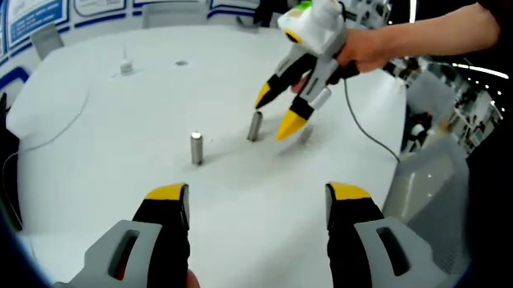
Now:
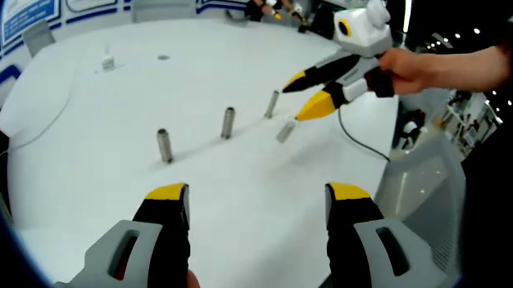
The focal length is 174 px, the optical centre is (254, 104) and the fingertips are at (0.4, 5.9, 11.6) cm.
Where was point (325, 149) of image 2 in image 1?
[340, 149]
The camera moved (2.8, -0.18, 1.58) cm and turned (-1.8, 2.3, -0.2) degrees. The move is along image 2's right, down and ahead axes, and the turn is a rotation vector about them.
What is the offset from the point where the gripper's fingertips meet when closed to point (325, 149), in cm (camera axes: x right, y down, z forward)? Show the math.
Same point in image 1: (340, 149)
Lens distortion: too large to triangulate
Depth ≈ 30.4 cm
Right of the camera ≈ 13.5 cm
Down from the camera ≈ 8.5 cm
Offset = (right, down, depth) − fingertips = (13.5, 8.5, 30.4) − (0.4, 5.9, 11.6) = (13.1, 2.6, 18.8) cm
Between the fingers? no
